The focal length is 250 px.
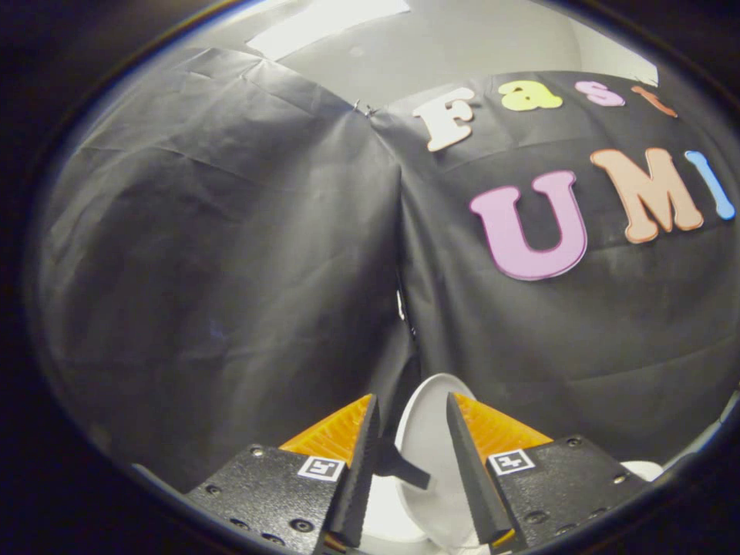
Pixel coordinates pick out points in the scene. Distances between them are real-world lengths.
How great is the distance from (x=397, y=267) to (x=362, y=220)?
0.17m

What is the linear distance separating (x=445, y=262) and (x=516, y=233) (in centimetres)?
20.4

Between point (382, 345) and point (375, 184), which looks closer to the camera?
point (382, 345)

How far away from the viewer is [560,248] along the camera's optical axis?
436 mm

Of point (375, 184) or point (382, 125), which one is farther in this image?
point (382, 125)

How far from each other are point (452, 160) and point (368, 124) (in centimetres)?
55.5

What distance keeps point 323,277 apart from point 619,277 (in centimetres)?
62.8

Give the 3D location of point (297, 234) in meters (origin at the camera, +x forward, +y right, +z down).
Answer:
(0.468, -0.144, -0.095)

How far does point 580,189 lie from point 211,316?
0.81 meters

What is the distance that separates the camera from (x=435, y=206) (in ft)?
2.22

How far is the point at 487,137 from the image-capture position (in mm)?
594

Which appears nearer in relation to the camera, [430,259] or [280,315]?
[280,315]

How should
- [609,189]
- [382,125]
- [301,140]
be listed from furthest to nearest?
[382,125], [301,140], [609,189]

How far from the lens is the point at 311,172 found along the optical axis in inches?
23.06

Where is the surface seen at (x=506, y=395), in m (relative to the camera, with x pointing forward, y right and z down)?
(0.445, 0.302, 0.317)

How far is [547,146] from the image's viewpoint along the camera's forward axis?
18.25 inches

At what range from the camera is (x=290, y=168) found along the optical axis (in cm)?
54.4

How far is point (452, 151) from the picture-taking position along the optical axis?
67.1cm

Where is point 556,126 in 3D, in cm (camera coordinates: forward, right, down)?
(43.9, 52.1, -54.3)

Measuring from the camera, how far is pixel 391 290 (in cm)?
57.9

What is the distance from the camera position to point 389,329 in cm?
53.6

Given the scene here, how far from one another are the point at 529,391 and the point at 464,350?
0.20 metres

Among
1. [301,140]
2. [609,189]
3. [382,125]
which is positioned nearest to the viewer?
[609,189]
